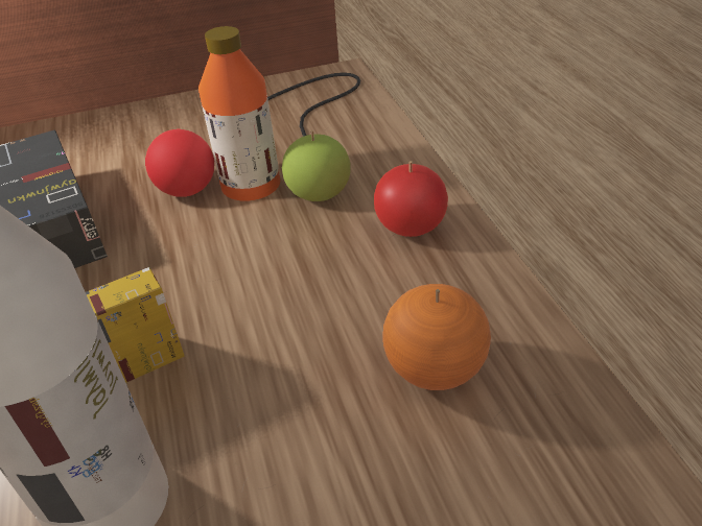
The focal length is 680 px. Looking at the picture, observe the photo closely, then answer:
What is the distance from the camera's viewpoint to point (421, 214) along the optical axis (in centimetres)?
58.3

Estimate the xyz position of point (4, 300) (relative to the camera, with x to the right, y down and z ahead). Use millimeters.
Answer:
(-146, 16, 289)

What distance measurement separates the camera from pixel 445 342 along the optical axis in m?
0.443

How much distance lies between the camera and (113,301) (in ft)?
1.544

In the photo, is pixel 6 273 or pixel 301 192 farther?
pixel 301 192

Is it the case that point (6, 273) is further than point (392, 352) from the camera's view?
No

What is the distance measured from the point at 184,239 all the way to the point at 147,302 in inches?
6.58

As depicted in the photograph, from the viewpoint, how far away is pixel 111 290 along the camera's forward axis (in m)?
0.479

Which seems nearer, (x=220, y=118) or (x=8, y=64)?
(x=220, y=118)

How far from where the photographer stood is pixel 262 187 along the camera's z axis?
674 mm

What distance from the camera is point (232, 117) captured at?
61.7 centimetres

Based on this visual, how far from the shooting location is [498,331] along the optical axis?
0.527 metres

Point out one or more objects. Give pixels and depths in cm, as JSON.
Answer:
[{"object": "bottle", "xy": [238, 119], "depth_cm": 61.9}, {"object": "ball", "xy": [180, 163], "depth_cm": 64.5}]

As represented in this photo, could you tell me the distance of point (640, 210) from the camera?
1789mm

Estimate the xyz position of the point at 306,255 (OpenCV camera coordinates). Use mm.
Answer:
(-40, -7, 611)

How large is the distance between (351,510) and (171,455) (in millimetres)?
130

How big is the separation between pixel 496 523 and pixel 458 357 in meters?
0.104

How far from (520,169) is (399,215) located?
1472 millimetres
